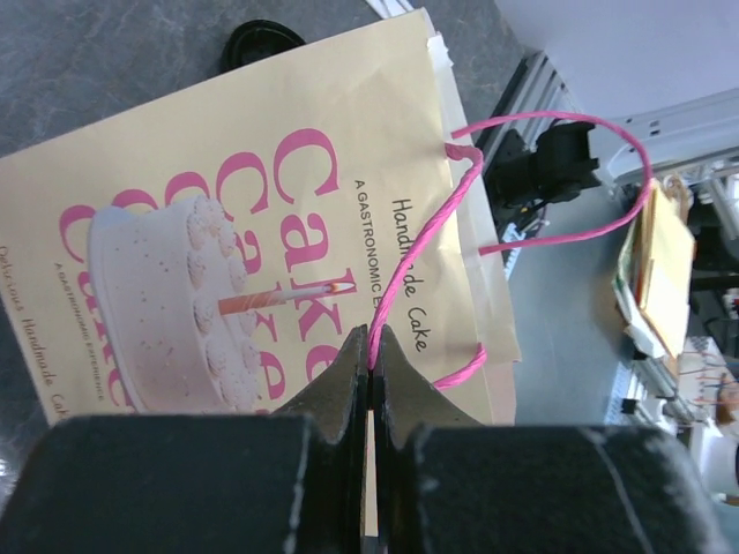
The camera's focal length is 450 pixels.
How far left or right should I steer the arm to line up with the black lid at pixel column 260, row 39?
Left by 10.3 centimetres

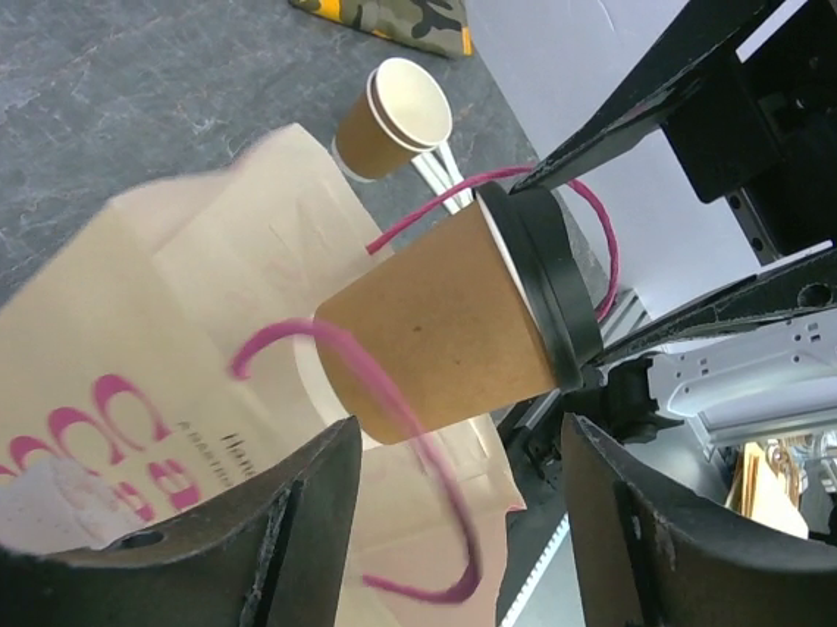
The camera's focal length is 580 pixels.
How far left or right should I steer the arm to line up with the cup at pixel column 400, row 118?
Left by 5.6 centimetres

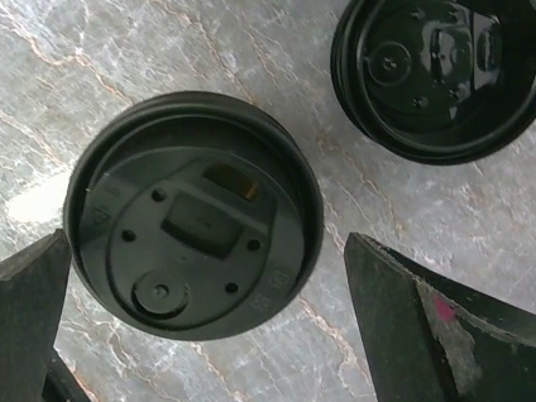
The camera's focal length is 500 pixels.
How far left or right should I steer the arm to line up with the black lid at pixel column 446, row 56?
Right by 10.5 centimetres

